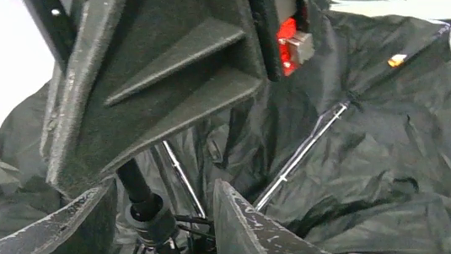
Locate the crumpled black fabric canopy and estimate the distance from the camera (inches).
(372,152), 11.5 inches
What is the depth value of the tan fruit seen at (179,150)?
not in frame
